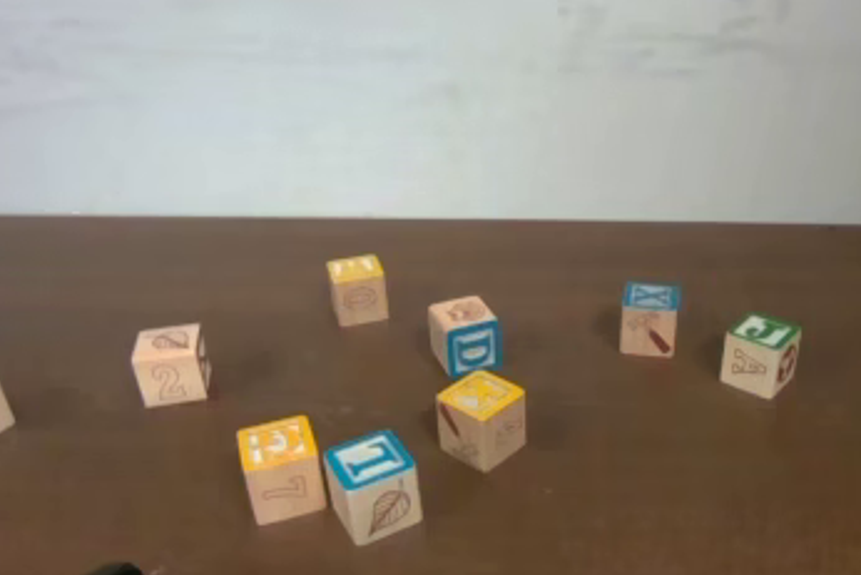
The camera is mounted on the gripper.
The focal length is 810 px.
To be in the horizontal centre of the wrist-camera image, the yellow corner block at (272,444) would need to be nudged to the right.
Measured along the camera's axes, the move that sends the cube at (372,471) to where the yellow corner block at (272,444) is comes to 0.045m left, 0.009m up and 0.014m forward.
